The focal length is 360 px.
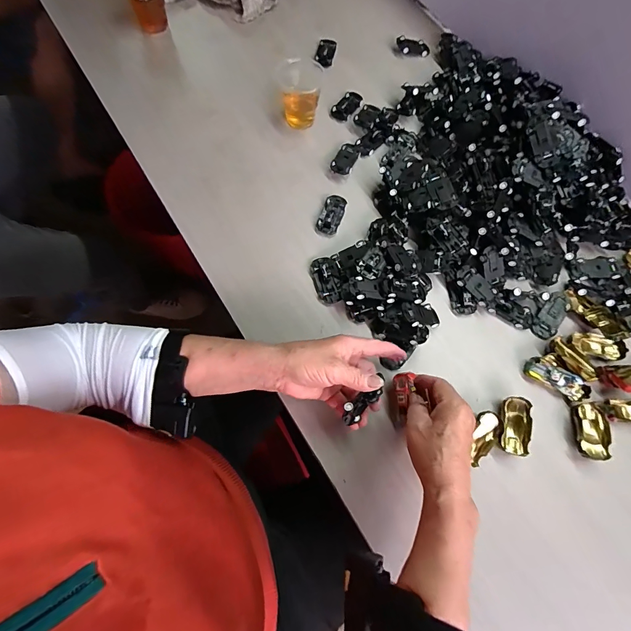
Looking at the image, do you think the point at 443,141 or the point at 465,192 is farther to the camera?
the point at 443,141

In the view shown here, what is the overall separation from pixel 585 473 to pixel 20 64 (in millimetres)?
1492

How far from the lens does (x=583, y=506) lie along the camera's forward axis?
1.341 ft

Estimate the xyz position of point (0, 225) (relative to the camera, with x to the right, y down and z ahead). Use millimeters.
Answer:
(-619, -178, 705)

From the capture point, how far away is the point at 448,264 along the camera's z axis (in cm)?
46.7

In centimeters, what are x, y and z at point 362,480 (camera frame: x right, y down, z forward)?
(5.2, 18.1, 39.2)

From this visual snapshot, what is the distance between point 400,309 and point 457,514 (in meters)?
0.223

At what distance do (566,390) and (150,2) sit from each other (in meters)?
0.817

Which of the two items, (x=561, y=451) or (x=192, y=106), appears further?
(x=192, y=106)

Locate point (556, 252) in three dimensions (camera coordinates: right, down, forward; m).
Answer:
(0.329, -0.085, 0.489)

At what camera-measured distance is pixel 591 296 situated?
1.574ft

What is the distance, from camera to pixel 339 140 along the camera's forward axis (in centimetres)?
54.8

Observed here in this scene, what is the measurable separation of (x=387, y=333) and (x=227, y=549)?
280 millimetres

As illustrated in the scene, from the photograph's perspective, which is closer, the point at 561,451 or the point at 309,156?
the point at 561,451

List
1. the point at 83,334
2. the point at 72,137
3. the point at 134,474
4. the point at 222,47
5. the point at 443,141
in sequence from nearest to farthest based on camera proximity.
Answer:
the point at 134,474 → the point at 83,334 → the point at 443,141 → the point at 222,47 → the point at 72,137

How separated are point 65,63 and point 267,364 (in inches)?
46.49

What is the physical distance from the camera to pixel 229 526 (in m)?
0.340

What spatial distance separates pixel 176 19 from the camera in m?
0.625

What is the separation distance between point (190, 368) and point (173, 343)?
0.032 metres

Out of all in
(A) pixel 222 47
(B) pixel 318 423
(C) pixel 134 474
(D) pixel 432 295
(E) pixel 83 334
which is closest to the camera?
(C) pixel 134 474

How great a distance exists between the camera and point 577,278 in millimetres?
491

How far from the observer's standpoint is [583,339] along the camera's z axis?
0.467m

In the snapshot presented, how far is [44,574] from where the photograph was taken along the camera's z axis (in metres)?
0.190
